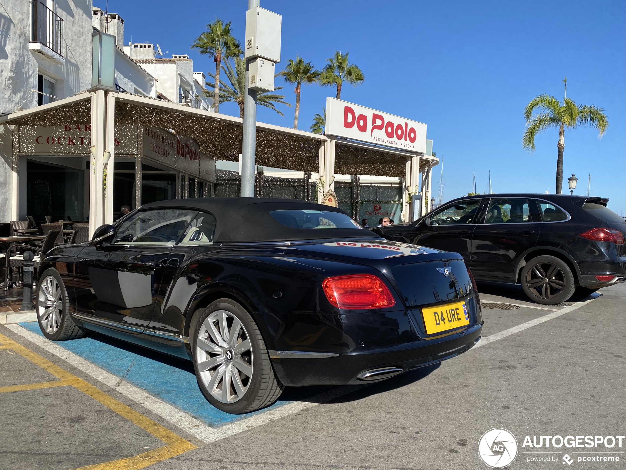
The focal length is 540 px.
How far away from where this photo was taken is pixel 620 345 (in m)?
5.46

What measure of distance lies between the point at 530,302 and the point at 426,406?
17.3 ft

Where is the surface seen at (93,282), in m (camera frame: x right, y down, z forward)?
(-1.89, 0.41, 4.64)

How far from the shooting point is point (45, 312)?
5414mm

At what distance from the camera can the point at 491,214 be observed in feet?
28.0

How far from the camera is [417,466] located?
8.84 feet

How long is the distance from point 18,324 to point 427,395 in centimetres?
477

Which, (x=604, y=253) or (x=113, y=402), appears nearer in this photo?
(x=113, y=402)

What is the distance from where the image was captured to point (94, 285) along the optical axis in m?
4.63

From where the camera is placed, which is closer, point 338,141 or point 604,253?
point 604,253

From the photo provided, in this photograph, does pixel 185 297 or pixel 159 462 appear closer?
pixel 159 462

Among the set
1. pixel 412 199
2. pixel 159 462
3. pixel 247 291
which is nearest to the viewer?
pixel 159 462

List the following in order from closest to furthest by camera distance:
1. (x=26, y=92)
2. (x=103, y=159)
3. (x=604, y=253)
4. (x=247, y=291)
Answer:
(x=247, y=291)
(x=604, y=253)
(x=103, y=159)
(x=26, y=92)

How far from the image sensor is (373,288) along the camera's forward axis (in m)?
3.15

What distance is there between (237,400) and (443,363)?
6.78 ft

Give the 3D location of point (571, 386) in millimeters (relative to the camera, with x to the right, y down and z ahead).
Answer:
(1933, 1135, 4035)

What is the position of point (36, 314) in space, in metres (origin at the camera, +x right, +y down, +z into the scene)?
(-3.18, 0.91, 6.20)

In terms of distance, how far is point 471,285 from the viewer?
3881 mm

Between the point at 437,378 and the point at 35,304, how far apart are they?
437 centimetres

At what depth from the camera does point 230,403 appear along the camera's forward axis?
11.1ft

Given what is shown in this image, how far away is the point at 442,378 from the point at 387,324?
1.41 meters

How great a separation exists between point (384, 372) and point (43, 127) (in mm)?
13816

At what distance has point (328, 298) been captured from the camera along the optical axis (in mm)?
3055
